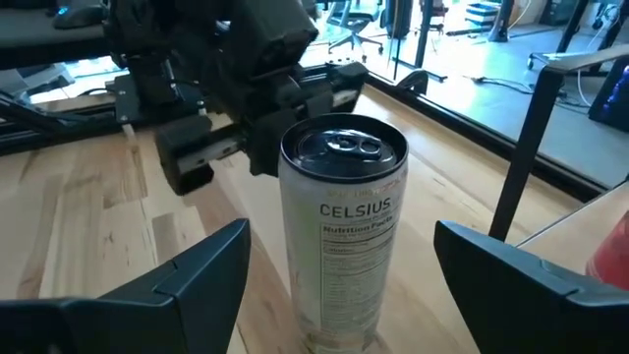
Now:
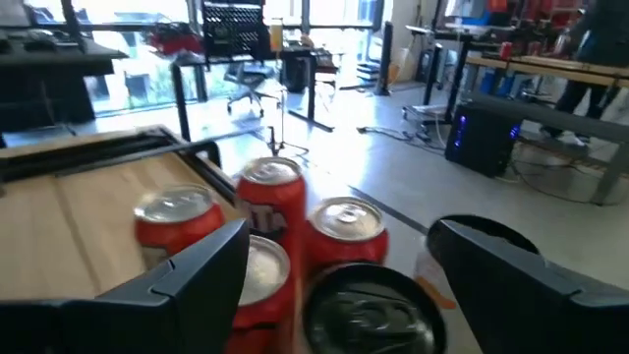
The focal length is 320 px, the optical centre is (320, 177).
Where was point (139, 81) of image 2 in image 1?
hidden
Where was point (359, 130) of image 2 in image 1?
[475, 81]
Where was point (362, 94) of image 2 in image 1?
[473, 40]
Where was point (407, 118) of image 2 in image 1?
[533, 68]
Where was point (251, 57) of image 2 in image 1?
out of view
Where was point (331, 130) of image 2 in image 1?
[442, 80]
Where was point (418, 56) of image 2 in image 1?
out of view
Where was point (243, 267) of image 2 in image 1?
on the gripper
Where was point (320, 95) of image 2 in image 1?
[428, 41]
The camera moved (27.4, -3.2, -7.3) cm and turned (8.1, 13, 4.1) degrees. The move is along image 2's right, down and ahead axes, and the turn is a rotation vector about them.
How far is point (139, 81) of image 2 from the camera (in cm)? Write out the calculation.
Match in image 1: hidden, so can't triangulate
Depth by eye ≈ 347.9 cm
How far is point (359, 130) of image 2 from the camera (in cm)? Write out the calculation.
Match in image 1: (475, 81)
Lens distortion: small
Without the rotation = (475, 81) rotated by (-8.1, -13, -4.1) degrees = (385, 127)
Disparity in x = 385 − 359 = 26 px
Pixels from centre = 385 − 320 = 65 px
Depth = (focal length × move right − pixels from centre × move ahead) ÷ disparity = (320 × 27.4 − 65 × (-7.3)) ÷ 26 = (8768 − (-474.5)) ÷ 26 = 9242.5 ÷ 26 = 355.5 cm
